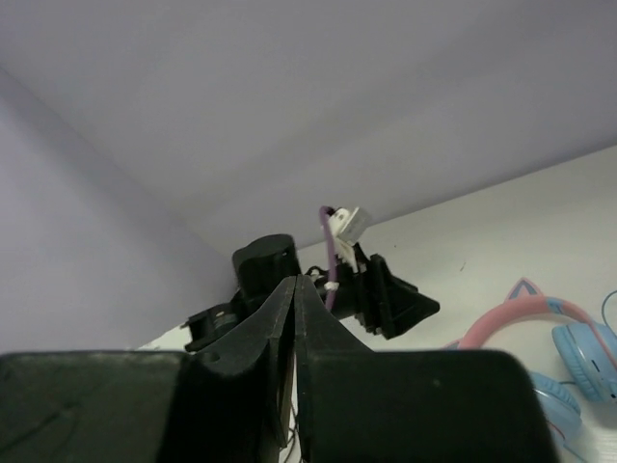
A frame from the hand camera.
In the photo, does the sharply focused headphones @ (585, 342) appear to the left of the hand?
No
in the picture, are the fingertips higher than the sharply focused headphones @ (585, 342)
Yes.
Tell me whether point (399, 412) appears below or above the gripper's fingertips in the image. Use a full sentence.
Point (399, 412) appears below the gripper's fingertips in the image.
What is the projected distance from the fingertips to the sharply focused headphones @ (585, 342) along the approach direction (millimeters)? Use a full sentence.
The fingertips would draw even with the sharply focused headphones @ (585, 342) after a forward move of 79mm.
